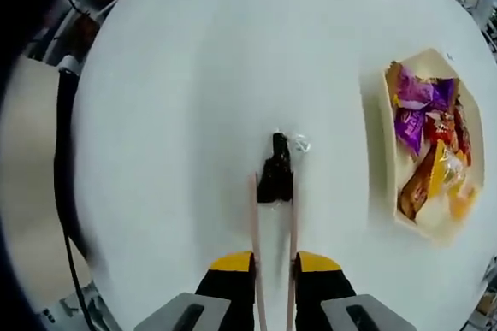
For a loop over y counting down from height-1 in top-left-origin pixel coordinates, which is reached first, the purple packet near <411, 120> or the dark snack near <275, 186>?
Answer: The dark snack
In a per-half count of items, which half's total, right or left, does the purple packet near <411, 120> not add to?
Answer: Left
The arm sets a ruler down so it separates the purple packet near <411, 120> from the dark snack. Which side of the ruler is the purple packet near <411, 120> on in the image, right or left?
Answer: Right
